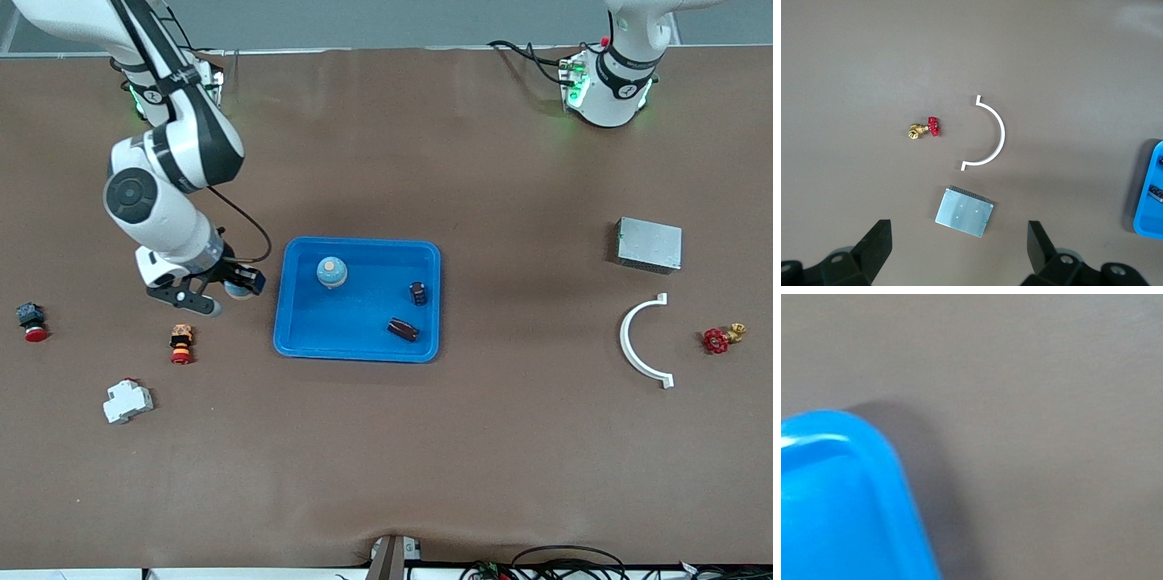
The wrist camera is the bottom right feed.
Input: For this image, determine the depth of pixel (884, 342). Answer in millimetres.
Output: 279 mm.
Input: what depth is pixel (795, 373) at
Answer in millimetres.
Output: 286 mm.
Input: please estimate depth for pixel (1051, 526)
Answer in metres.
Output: 0.274 m.
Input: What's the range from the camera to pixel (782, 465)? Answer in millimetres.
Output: 277 mm.
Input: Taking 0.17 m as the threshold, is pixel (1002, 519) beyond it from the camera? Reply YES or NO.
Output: YES.
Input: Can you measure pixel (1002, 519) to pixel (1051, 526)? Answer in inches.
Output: 1.0 in.
